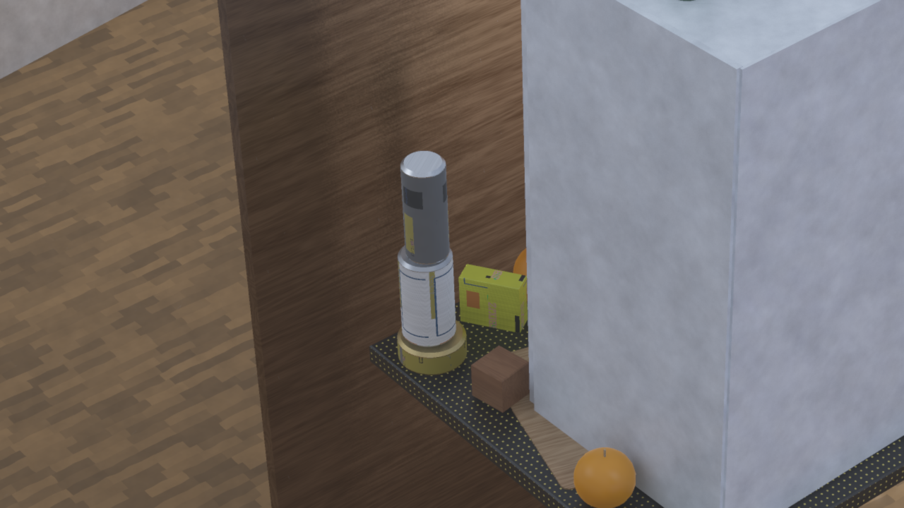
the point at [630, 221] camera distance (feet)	8.7
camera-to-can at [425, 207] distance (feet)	9.5
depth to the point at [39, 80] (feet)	17.4
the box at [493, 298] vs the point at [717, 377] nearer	point at [717, 377]
